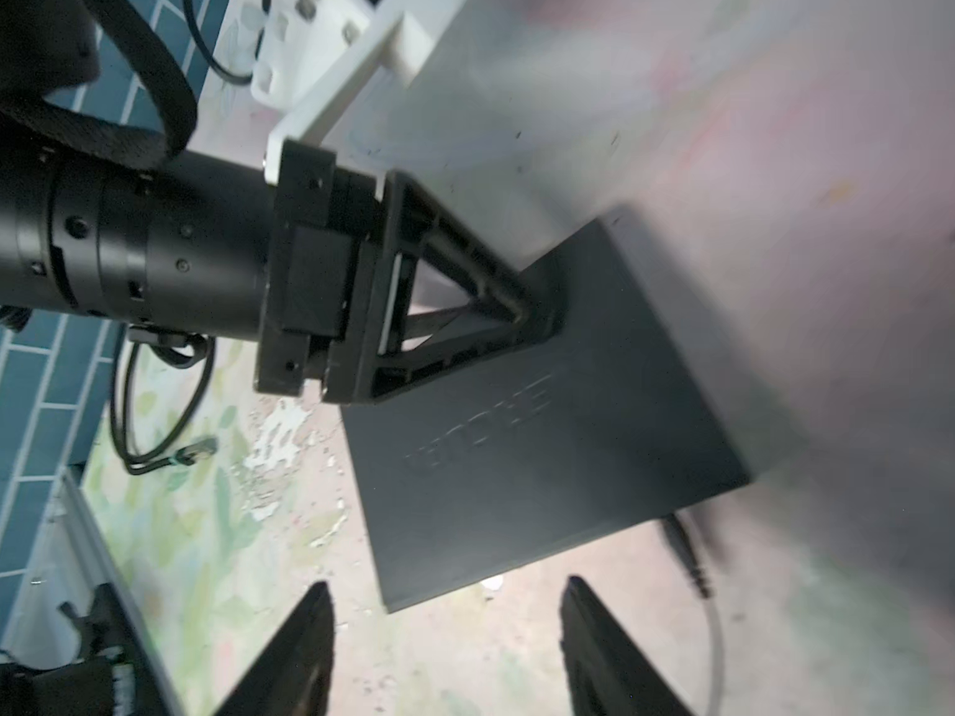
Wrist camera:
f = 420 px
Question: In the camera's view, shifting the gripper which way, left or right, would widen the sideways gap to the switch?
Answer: left

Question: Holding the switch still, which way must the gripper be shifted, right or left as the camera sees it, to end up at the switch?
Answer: right

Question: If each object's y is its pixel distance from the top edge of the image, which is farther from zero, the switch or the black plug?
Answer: the black plug

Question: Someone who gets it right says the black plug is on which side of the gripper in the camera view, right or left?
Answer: right

